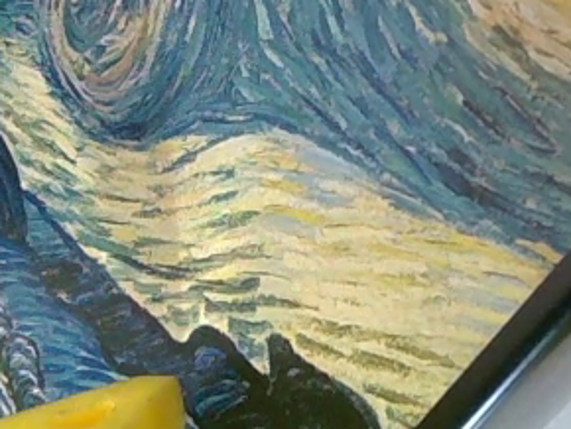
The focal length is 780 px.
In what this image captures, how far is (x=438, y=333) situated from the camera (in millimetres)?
76

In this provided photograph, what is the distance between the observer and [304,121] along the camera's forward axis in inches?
3.43

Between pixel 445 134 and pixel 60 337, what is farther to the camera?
pixel 60 337

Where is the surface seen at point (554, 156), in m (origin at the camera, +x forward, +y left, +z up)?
(0.068, -0.024, 0.005)

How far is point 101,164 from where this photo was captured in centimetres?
11.1

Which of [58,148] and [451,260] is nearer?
[451,260]

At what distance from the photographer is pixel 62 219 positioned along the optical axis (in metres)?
0.12

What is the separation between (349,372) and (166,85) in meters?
0.04

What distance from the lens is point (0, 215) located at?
12.6 centimetres

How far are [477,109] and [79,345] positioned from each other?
0.222 ft

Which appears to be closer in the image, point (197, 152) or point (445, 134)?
point (445, 134)

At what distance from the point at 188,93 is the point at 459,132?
0.128 feet

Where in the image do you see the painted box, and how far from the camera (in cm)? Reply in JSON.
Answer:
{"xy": [276, 63], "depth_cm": 9.0}

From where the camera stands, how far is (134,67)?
0.11 metres

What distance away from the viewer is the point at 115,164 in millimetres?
109

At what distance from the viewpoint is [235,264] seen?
9.4 cm

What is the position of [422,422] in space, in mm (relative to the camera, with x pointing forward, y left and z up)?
(79, -14, -21)
